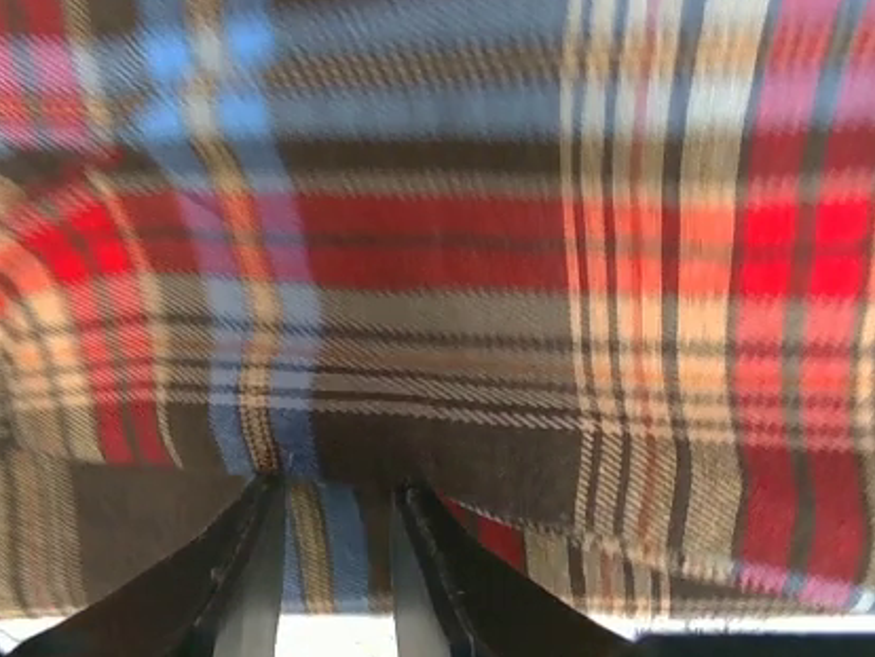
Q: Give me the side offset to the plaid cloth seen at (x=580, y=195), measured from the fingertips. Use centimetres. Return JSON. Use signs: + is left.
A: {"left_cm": -3.7}
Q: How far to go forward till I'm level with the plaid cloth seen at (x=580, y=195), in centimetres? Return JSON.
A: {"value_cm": 2.1}
